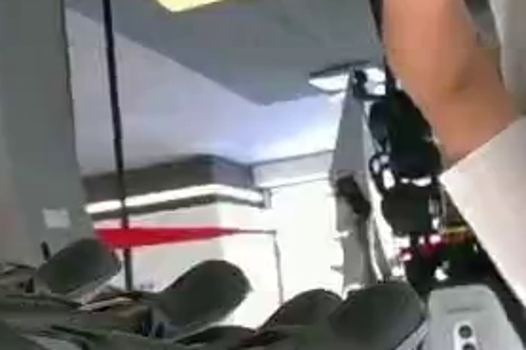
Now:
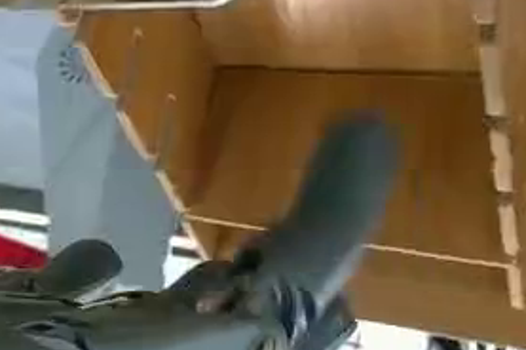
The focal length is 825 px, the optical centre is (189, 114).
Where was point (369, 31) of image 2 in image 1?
out of view
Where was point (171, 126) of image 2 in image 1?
out of view
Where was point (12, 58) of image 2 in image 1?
out of view
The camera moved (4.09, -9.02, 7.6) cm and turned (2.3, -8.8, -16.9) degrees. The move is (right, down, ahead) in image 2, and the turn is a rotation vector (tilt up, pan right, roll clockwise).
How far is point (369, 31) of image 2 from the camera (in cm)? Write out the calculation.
In image 1: out of view, so can't triangulate
Estimated depth ≈ 23.4 cm
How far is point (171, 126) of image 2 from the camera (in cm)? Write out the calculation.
In image 1: out of view, so can't triangulate
Estimated depth ≈ 24.6 cm
